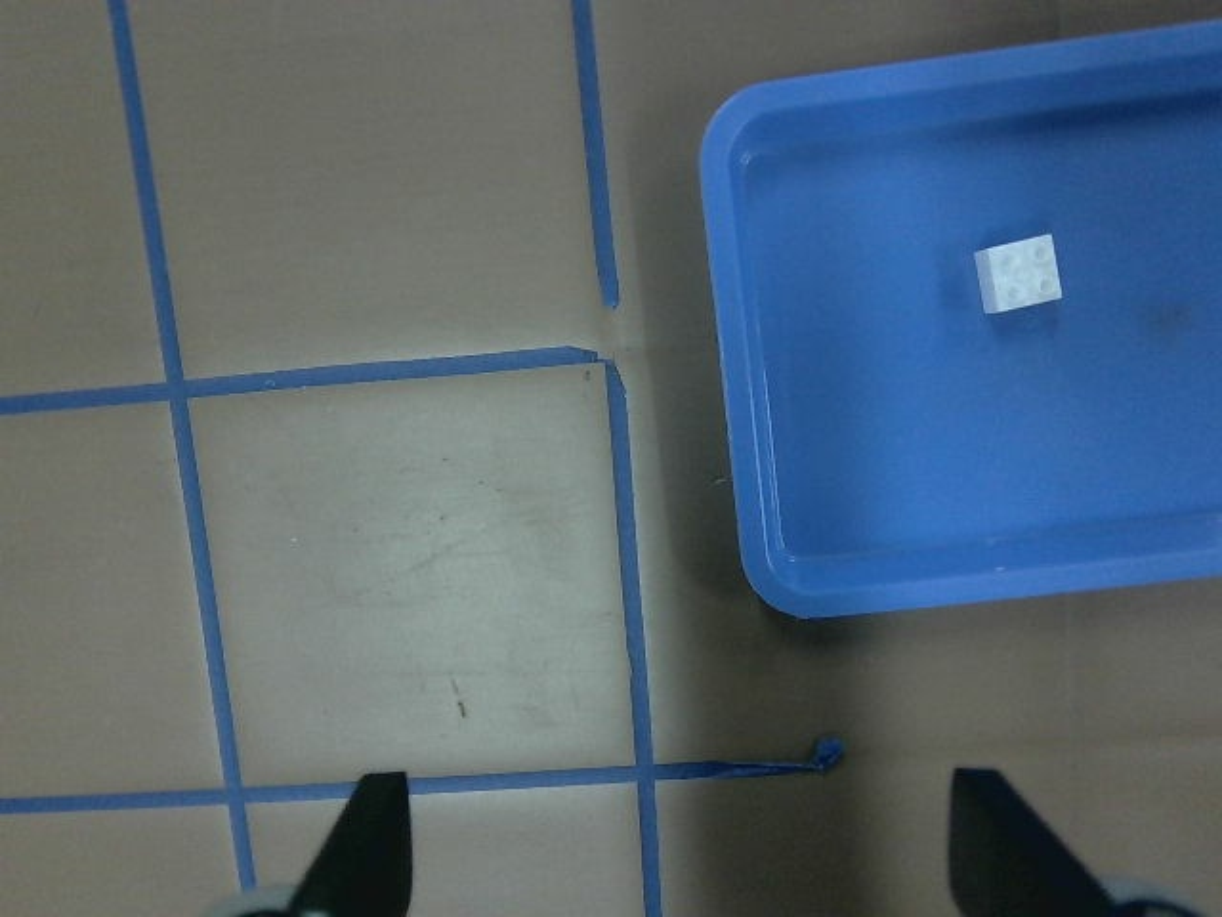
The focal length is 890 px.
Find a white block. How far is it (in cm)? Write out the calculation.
Pixel: (1016, 272)
Endpoints: (1012, 244), (1025, 305)
Apparent span = sqrt((1025 - 1012)^2 + (305 - 244)^2) = 62 px
Physical span ≈ 3.0 cm
Distance = focal length * physical span / apparent span = 890 * 3.0 / 62 = 43.1 cm
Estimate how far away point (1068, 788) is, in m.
0.475
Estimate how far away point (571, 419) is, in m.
0.463
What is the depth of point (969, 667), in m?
0.470
